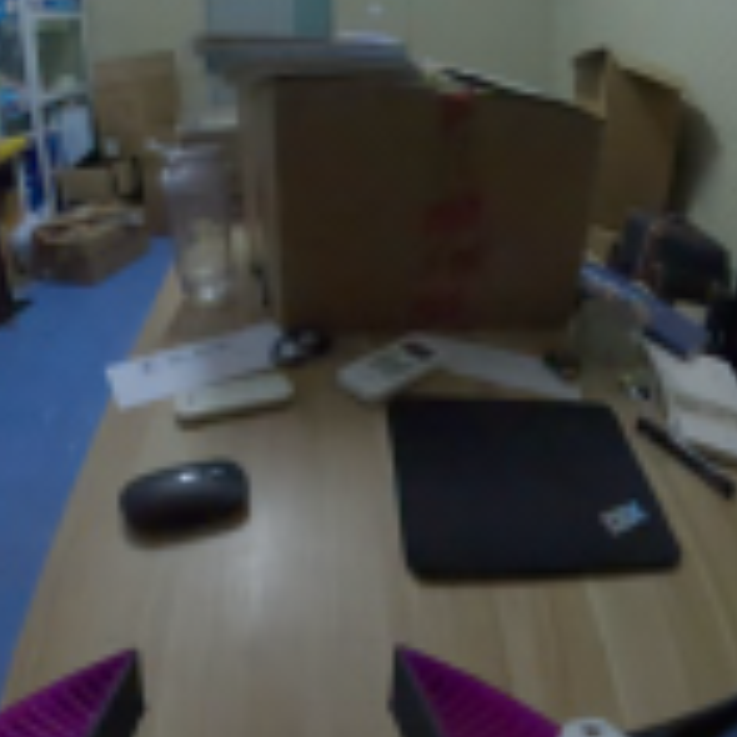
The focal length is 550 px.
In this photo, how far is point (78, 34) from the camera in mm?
2804

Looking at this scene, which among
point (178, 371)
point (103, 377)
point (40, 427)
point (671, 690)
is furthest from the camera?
point (103, 377)

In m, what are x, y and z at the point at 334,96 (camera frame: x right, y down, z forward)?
(-0.022, -0.279, 0.510)

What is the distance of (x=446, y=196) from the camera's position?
1.957 feet

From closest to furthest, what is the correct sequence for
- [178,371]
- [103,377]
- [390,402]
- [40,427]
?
[390,402] → [178,371] → [40,427] → [103,377]

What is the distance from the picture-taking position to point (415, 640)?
329 mm

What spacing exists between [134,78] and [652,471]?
325.0 cm

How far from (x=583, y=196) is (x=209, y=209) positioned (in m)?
0.472

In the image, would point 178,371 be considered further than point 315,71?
Yes

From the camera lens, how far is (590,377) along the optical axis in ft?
2.108

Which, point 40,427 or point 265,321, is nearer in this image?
point 265,321

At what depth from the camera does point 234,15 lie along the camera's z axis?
2952 mm

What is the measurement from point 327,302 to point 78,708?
567 millimetres

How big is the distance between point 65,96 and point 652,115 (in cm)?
327.5

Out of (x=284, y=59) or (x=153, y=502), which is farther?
(x=284, y=59)

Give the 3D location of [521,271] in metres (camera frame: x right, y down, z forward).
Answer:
(0.199, -0.127, 0.677)

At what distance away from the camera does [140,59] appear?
264.6 cm

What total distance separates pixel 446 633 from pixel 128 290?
253.1 centimetres

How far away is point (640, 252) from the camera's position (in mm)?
1843

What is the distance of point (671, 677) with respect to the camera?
12.03 inches

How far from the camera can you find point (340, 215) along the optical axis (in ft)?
1.913

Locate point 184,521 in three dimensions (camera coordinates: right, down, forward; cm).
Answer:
(-14.0, 11.7, 39.2)

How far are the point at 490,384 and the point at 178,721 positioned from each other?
18.19 inches
